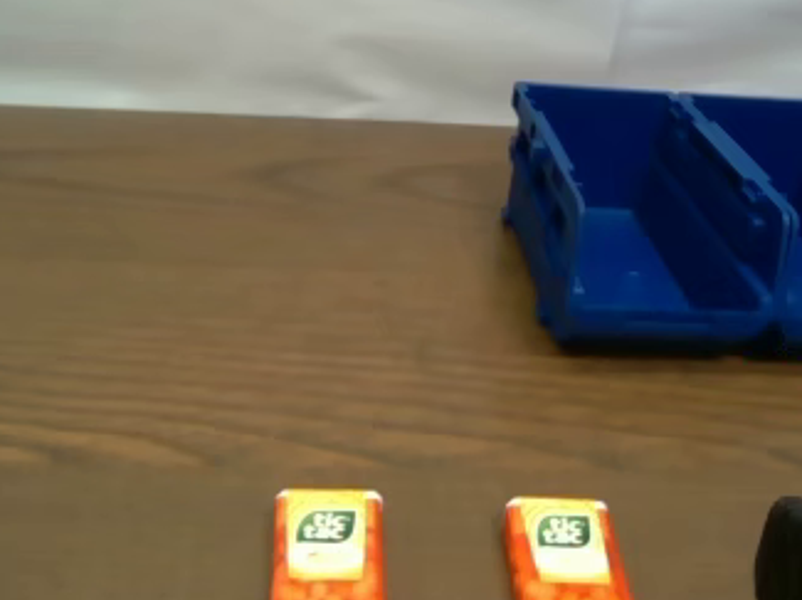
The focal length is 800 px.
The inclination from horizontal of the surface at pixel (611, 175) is 86 deg.
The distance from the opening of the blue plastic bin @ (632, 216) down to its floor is 79 millimeters.
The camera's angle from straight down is 54 deg.
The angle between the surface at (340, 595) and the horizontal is 2 deg.
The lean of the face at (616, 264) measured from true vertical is 88 deg.
